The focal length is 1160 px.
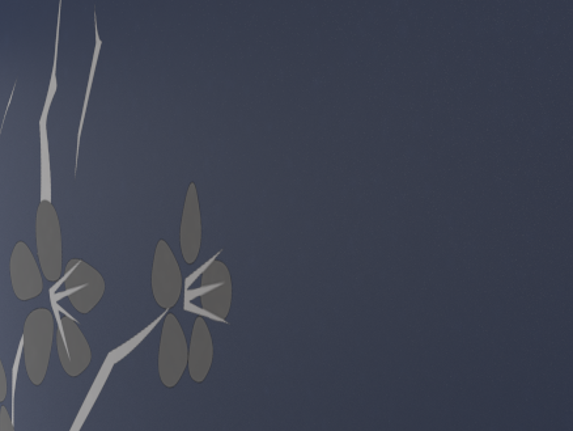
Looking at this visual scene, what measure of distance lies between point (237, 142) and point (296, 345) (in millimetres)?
601

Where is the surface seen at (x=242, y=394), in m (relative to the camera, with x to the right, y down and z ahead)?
(-0.12, 0.51, 3.28)

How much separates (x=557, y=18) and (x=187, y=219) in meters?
1.51

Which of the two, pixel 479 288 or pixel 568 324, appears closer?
pixel 568 324

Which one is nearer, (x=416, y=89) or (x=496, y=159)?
(x=496, y=159)

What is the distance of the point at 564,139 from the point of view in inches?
90.1

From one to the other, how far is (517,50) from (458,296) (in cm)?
55

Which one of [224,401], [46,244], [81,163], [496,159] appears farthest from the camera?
[46,244]

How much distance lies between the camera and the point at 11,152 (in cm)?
453

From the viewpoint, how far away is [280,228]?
310 cm

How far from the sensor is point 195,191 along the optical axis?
345 centimetres

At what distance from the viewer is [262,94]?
10.3 ft

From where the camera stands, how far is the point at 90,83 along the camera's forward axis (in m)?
3.97

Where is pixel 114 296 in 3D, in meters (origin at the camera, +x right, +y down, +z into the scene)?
(-0.57, 0.27, 3.89)

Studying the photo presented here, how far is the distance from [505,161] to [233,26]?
43.4 inches

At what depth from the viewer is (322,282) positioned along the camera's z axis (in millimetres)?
2957

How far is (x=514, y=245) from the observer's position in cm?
241

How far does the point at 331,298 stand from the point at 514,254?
0.65 metres

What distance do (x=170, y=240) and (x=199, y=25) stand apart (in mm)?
654

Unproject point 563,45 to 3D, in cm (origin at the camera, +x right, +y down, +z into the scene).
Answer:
(55, -34, 229)

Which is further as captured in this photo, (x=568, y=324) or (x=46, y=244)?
(x=46, y=244)

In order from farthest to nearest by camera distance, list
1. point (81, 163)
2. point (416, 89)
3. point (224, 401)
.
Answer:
1. point (81, 163)
2. point (224, 401)
3. point (416, 89)

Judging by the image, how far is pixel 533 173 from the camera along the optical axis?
7.74 ft
